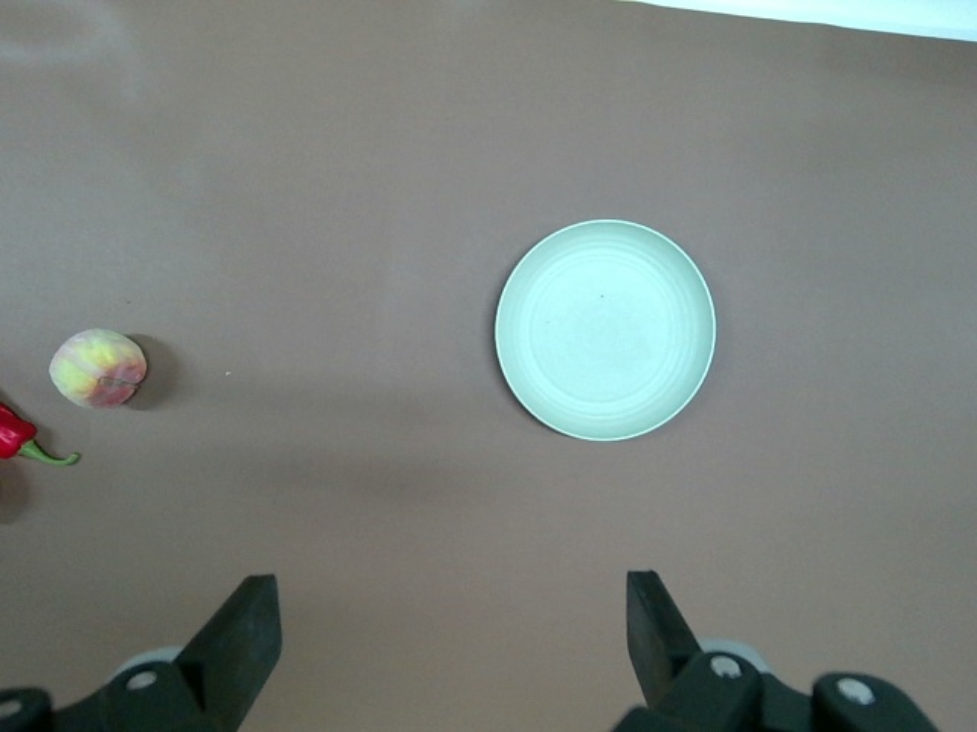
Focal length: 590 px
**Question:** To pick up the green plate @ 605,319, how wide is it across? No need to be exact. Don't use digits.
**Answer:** Nine inches

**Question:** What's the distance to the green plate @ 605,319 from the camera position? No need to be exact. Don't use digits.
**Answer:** Twenty-four inches

